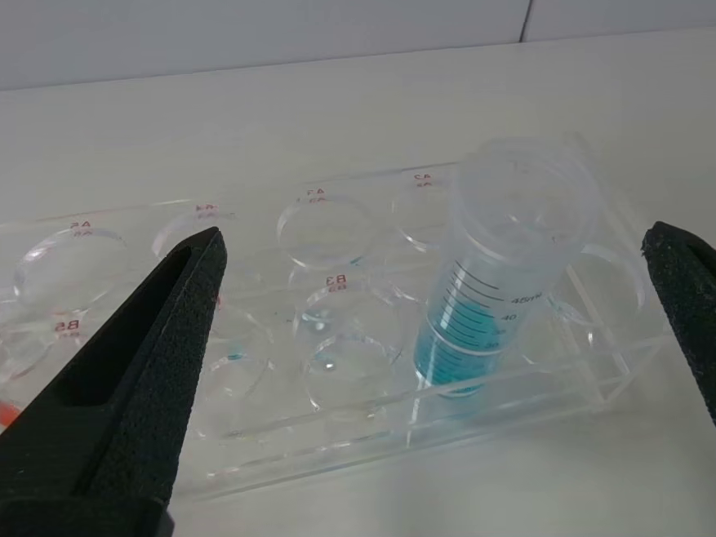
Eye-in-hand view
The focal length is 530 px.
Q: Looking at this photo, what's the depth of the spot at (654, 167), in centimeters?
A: Depth: 30.0 cm.
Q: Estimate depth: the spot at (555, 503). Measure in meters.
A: Close to 0.194 m.
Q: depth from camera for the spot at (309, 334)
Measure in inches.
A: About 9.1 in from the camera.
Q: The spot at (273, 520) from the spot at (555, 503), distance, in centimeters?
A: Roughly 10.4 cm.
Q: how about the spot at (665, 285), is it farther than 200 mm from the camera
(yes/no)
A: no
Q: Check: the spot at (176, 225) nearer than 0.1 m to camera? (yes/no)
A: no
